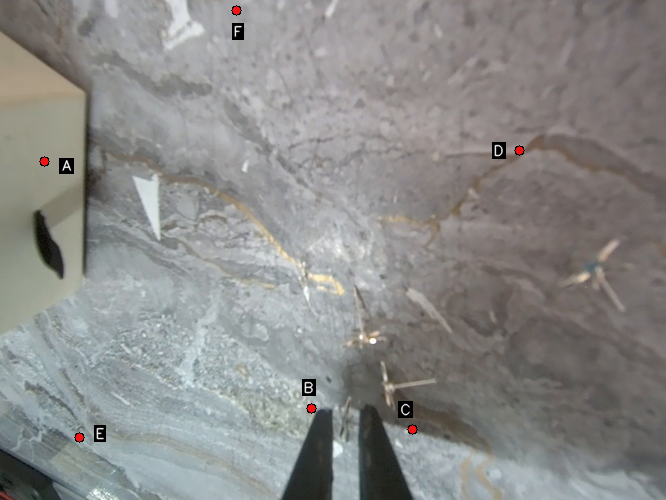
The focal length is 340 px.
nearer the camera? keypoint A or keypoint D Keypoint D.
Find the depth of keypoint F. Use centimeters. 6.9 cm.
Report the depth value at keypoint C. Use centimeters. 9.9 cm.
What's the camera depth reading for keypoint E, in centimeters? 21.2 cm.
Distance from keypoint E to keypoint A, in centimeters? 18.9 cm.
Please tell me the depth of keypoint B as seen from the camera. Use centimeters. 11.4 cm.
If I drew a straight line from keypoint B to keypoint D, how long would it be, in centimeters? 9.4 cm.
